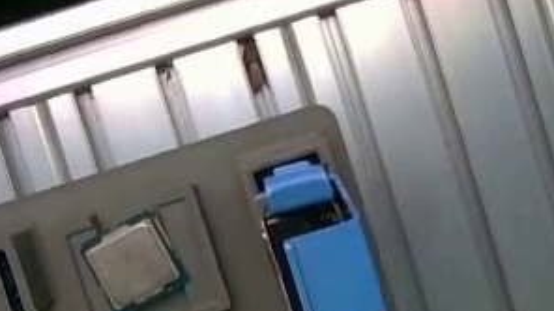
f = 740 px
Operator: Would the gripper, opening to 6.9 centimeters, be too small for the processor chip?
Robot: No
Operator: Relative to the processor chip, tell me if the disk is right or left in the image.
Robot: Right
Operator: Camera-relative depth: does the disk move closer or farther to get to the processor chip?
Robot: Farther
